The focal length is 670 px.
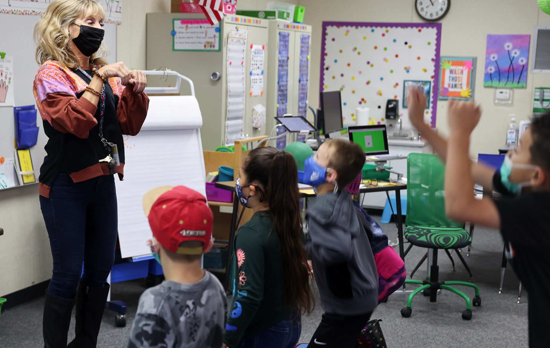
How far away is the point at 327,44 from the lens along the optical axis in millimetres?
7717

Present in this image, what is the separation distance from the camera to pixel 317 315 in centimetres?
405

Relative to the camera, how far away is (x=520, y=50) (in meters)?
7.13

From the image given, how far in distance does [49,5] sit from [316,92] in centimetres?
558

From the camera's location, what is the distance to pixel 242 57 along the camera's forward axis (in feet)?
16.8

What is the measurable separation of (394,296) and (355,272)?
2443mm

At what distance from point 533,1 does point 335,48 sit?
205cm

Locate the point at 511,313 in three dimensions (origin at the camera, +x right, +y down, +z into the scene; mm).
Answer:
(1475, 874, 4285)

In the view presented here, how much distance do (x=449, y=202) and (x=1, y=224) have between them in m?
3.22

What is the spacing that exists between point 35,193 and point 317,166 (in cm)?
251

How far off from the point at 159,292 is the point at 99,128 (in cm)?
123

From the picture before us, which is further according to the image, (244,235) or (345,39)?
(345,39)

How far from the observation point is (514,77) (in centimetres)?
714

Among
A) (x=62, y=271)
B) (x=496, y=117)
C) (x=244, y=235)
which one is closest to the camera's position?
(x=244, y=235)

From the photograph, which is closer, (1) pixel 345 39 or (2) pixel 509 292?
(2) pixel 509 292

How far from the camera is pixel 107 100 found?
2526 millimetres

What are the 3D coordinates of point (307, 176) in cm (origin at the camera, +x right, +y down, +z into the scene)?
(11, 1, 236)

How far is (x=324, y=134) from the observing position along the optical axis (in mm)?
5957

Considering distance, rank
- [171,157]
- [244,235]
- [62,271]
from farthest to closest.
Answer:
[171,157] → [62,271] → [244,235]

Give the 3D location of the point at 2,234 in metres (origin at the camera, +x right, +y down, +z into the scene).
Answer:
(-1.49, 0.33, 3.60)

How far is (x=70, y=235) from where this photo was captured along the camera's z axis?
96.7 inches

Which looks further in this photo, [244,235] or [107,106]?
[107,106]

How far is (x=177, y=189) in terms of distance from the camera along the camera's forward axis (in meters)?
1.56
